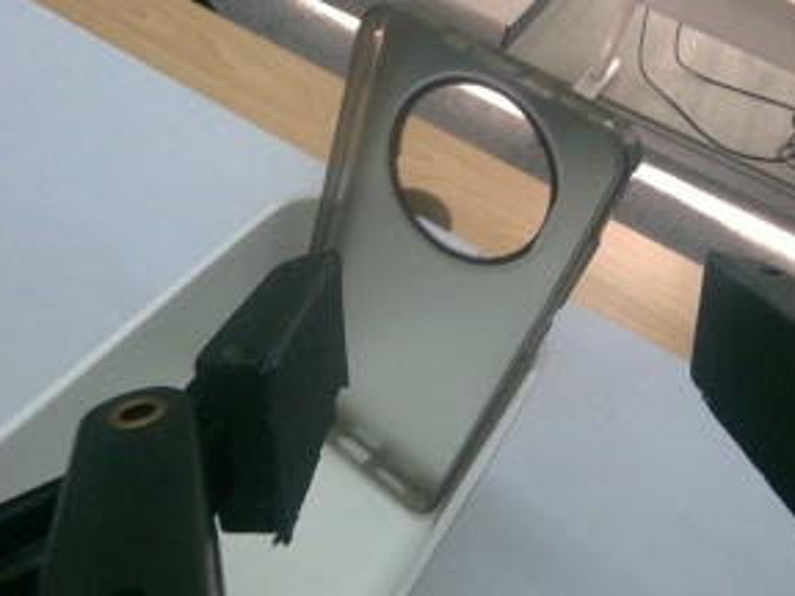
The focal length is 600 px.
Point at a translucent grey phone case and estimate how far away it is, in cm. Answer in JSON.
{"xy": [448, 313], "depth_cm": 18.5}
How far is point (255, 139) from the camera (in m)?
0.35
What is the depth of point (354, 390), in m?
0.23
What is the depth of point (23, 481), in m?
0.14
